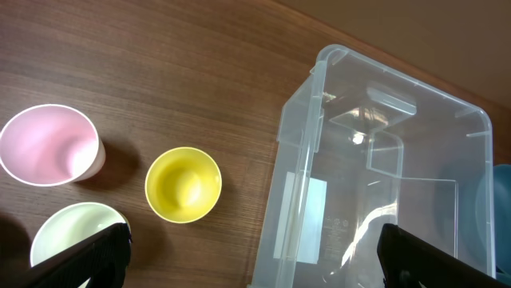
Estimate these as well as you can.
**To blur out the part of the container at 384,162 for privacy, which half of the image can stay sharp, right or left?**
left

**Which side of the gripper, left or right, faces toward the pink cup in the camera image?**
left

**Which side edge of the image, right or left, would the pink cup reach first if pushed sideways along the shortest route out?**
left

